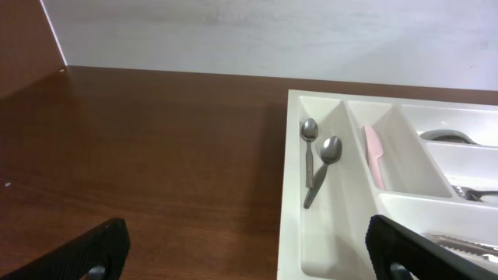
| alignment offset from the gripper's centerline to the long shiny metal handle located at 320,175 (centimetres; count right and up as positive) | 9.6, -12.0 |
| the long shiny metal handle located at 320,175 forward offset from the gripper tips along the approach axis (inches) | 8.5 |
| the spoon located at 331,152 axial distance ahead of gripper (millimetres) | 245 |
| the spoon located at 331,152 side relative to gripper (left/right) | right |
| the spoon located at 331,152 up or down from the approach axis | down |
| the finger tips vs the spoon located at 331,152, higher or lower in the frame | lower |
